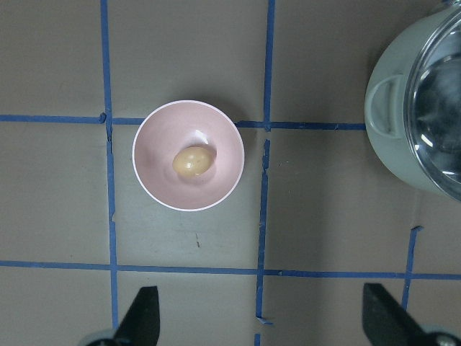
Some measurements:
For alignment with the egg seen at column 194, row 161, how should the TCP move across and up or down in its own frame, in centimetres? You'd move 6.7 cm left and 4.2 cm up.
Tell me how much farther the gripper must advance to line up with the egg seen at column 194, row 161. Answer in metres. Approx. 0.315 m.
